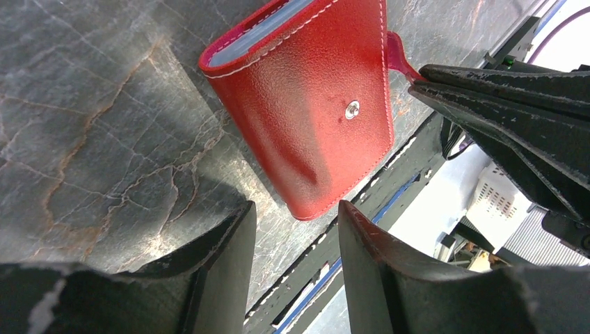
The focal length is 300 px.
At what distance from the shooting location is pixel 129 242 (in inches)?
4.45

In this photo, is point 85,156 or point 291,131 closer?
point 85,156

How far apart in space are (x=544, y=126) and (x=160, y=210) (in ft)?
0.439

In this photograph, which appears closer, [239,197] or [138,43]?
[138,43]

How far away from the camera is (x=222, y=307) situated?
82mm

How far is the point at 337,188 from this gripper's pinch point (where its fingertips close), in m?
0.026

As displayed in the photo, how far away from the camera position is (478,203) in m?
0.708

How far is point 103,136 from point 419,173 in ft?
0.979

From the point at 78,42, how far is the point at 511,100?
0.422 ft

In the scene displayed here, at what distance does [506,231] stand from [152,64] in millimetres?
792

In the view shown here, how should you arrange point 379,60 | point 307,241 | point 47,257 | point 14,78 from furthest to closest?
point 307,241 > point 379,60 > point 47,257 > point 14,78

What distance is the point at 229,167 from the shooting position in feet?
0.430

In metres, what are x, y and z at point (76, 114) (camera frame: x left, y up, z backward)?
(0.061, 0.015, -0.081)

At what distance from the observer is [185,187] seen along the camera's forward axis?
119 mm

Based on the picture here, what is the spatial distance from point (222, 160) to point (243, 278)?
0.048m

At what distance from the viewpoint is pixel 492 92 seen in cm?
10.3

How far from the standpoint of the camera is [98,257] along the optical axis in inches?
4.20

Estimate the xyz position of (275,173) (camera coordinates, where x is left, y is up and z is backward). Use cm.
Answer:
(1.1, -0.2, -13.2)

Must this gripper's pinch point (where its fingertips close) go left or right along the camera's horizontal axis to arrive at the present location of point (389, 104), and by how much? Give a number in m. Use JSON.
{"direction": "right", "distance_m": 0.047}

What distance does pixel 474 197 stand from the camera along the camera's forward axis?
71.3 cm

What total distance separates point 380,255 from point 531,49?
448mm

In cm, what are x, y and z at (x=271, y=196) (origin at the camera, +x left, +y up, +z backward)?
(1.5, -1.5, -16.3)

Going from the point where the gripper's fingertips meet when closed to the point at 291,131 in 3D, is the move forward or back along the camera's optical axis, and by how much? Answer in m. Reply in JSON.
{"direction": "back", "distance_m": 0.033}

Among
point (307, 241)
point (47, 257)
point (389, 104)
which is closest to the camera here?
point (47, 257)

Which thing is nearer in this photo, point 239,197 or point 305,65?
point 305,65

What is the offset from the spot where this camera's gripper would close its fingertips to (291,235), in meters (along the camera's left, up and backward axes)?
(0.004, -0.026, -0.049)

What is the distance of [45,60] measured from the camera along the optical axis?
72 mm
